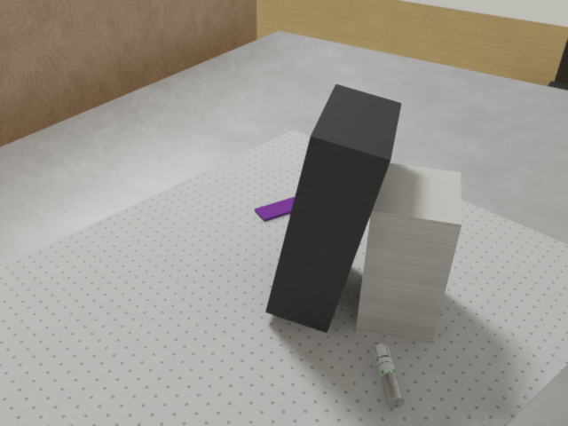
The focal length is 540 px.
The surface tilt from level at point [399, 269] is 90°.
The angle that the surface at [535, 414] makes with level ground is 0°.
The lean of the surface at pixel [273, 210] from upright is 89°.
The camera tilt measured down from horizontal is 35°.
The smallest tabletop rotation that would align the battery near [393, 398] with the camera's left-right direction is 86°.
